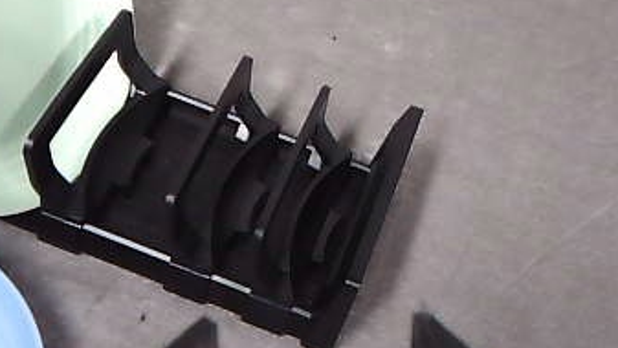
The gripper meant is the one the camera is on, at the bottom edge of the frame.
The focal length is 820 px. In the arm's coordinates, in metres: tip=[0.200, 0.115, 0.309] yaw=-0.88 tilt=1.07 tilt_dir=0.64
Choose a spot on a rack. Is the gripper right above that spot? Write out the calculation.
Rack: pixel (235, 195)
Spot straight below the gripper: below the picture
Gap right in the picture ~ -0.019 m
Gap up in the picture ~ 0.222 m
Picture right, in the arm's axes = (cos(yaw), sin(yaw)) = (cos(-0.88), sin(-0.88)) = (0.637, -0.771)
Picture up, in the arm's axes = (-sin(yaw), cos(yaw)) = (0.771, 0.637)
Move = gap right * picture right + gap up * picture up = -0.019 * (0.637, -0.771) + 0.222 * (0.771, 0.637) = (0.159, 0.156) m
New position = tip + move = (0.200, 0.115) + (0.159, 0.156) = (0.359, 0.271) m
Length of the move = sqrt(0.159**2 + 0.156**2) = 0.223 m
Lined up (within 0.02 m)? 0.223 >= 0.02, so no
